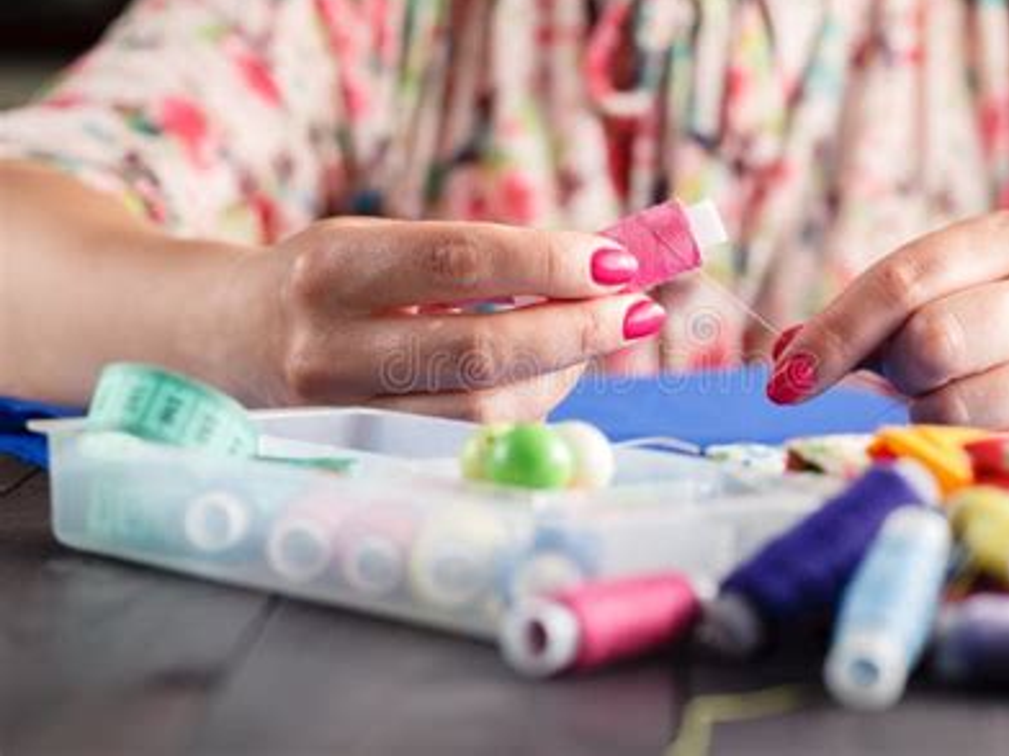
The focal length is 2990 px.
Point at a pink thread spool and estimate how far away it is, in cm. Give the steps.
Position in the image: (598, 623)
Edge pixels: (500, 646), (706, 592)
Size in pixels = √((706 - 500)² + (646 - 592)²) = 213 px
Actual size ≈ 4.6 cm
Distance from the camera = focal length · actual size / size in pixels = 2990 · 4.6 / 213 = 64.6 cm
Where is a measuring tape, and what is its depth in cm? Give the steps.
Position in the image: (171, 410)
Edge pixels: (96, 389), (256, 435)
Size in pixels = √((256 - 96)² + (435 - 389)²) = 166 px
Actual size ≈ 4.1 cm
Distance from the camera = focal length · actual size / size in pixels = 2990 · 4.1 / 166 = 73.8 cm
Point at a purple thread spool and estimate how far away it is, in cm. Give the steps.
Position in the image: (809, 561)
Edge pixels: (706, 646), (920, 466)
Size in pixels = √((920 - 706)² + (646 - 466)²) = 280 px
Actual size ≈ 6.1 cm
Distance from the camera = focal length · actual size / size in pixels = 2990 · 6.1 / 280 = 65.1 cm
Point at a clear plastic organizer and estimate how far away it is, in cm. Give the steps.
Position in the image: (397, 518)
Edge pixels: (57, 502), (806, 510)
Size in pixels = √((806 - 57)² + (510 - 502)²) = 749 px
Actual size ≈ 17.3 cm
Distance from the camera = focal length · actual size / size in pixels = 2990 · 17.3 / 749 = 69.1 cm
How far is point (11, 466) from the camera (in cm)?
87.9
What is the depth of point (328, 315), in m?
0.908
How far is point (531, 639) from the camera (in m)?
0.644
